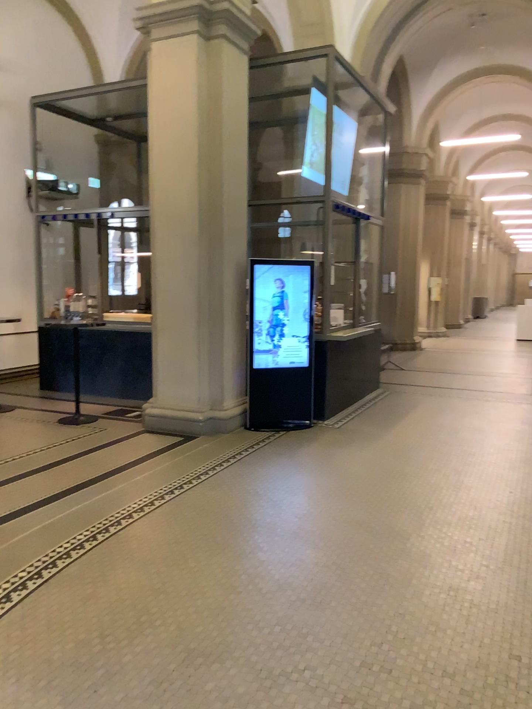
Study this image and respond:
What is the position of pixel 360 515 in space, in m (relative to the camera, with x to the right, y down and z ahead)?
(0.63, 1.12, 3.93)

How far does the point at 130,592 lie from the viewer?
9.57ft

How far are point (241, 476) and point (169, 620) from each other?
2060 mm

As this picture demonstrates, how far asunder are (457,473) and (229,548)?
2.13m

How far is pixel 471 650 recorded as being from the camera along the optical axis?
2.49 metres

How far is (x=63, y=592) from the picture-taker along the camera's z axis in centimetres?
291

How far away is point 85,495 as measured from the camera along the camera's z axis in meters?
4.22

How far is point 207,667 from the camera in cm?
236

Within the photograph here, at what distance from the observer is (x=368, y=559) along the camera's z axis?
331cm

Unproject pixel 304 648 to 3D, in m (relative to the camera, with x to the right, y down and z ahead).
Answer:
(0.17, 1.27, 2.49)

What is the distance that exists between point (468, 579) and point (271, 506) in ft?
4.63

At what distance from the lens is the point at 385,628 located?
8.66 feet

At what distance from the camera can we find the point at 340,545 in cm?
348

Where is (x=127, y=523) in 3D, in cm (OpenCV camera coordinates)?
(-87, 112, 374)

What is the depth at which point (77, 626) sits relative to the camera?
264 centimetres
